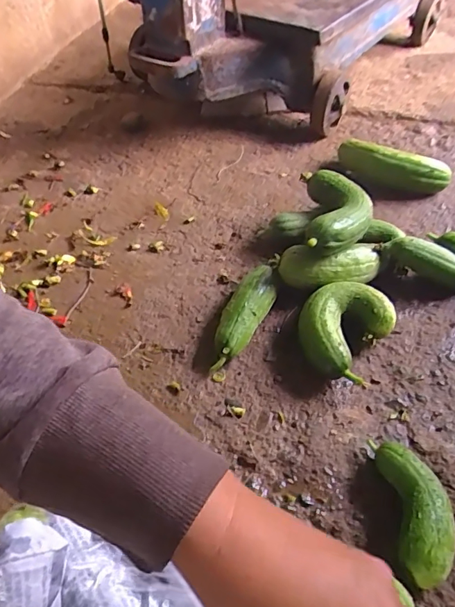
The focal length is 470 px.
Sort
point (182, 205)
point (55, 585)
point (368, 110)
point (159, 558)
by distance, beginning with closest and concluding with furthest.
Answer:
point (159, 558) < point (55, 585) < point (182, 205) < point (368, 110)

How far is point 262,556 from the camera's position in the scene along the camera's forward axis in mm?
191

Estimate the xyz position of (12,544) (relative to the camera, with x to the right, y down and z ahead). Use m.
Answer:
(-0.140, 0.156, 0.302)

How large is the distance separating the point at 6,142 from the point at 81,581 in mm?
965

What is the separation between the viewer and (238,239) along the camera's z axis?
0.773 meters

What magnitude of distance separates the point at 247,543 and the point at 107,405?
0.085m

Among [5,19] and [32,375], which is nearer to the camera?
[32,375]

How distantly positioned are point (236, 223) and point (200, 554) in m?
0.652

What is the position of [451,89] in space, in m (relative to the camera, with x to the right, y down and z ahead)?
(0.526, -0.503, 1.094)

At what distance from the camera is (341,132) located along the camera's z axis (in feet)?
3.224

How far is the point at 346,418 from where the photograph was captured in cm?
56.8

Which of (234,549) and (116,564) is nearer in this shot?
(234,549)

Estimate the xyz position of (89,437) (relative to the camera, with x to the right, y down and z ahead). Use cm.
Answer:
(-6.0, 5.8, 20.2)

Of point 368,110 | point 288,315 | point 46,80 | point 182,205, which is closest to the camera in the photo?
point 288,315

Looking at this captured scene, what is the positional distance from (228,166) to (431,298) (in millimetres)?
448

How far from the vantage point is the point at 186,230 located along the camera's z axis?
2.567 ft

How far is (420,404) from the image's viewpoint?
1.909ft

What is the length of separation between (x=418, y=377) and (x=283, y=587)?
47.9 centimetres

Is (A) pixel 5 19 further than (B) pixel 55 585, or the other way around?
(A) pixel 5 19

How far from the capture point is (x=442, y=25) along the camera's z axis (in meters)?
1.373

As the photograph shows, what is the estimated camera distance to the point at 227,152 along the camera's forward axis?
938mm

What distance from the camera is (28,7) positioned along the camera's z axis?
1.235 metres

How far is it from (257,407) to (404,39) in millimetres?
1126
